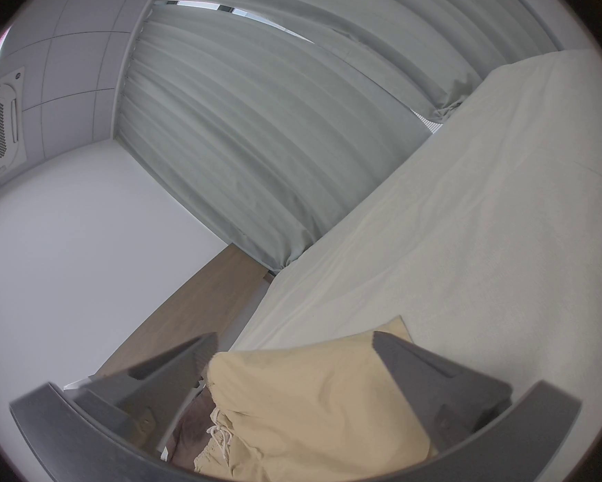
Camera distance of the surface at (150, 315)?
77.7 cm
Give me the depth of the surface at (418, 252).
29.0 cm
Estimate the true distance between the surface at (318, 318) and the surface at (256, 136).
102.2 cm
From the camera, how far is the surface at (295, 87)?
75.7 cm
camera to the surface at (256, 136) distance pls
95.8 cm
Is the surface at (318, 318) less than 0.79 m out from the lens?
yes
